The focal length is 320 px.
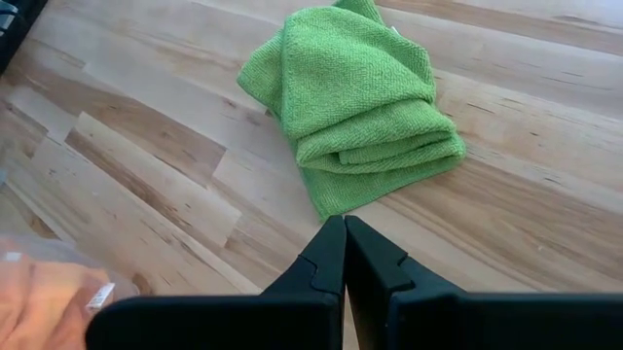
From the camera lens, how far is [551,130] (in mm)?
215

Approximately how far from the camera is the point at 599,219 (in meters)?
0.20

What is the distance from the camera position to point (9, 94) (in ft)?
1.52

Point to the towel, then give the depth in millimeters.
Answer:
(360,107), 216 millimeters

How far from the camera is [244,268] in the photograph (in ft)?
0.87

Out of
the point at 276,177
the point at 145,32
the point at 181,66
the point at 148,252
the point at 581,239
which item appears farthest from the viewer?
the point at 145,32

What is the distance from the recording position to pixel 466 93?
0.790 ft

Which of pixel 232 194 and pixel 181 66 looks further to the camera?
pixel 181 66

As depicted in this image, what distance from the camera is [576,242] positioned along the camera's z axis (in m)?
0.20

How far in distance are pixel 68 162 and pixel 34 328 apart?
0.750 ft

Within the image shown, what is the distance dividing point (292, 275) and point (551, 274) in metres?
0.20

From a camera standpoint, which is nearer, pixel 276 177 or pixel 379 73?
pixel 379 73

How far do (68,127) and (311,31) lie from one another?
1.154 feet

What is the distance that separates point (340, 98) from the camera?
0.22 metres

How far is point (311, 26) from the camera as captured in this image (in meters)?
0.24

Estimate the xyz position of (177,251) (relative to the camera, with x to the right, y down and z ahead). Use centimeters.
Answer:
(-13.0, 7.0, 29.3)

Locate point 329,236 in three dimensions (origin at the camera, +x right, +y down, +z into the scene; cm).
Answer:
(0.3, 1.7, 8.7)

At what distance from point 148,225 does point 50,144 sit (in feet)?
0.70
